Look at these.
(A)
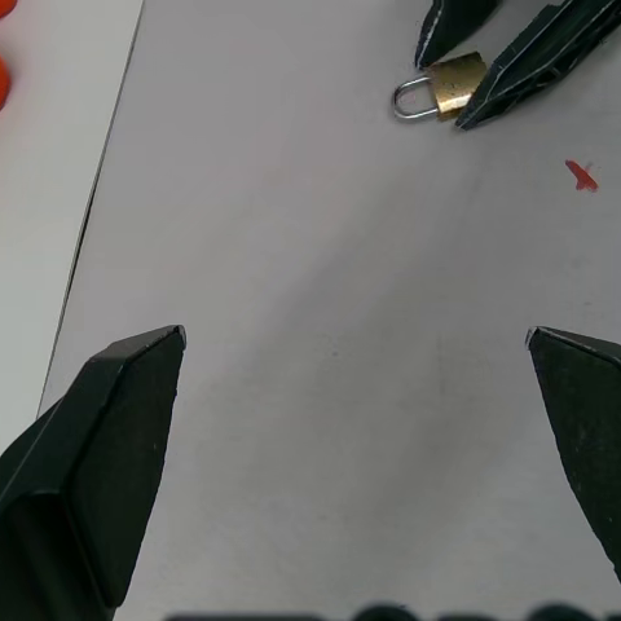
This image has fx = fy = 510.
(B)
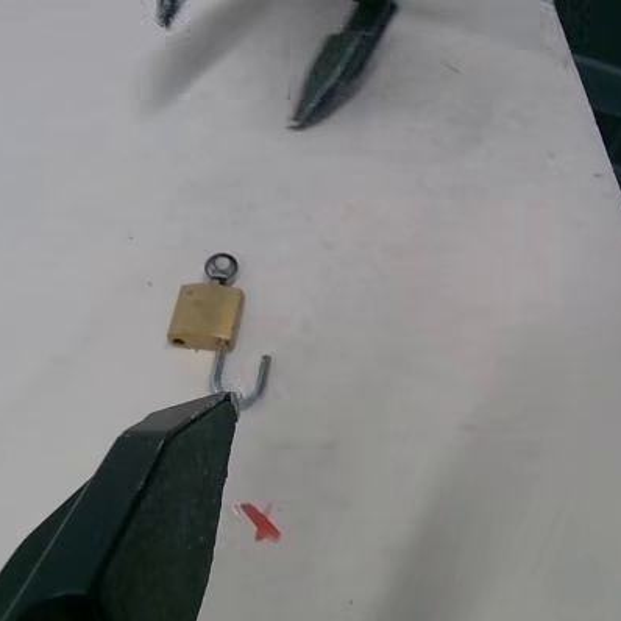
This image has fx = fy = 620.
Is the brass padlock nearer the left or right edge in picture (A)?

Right.

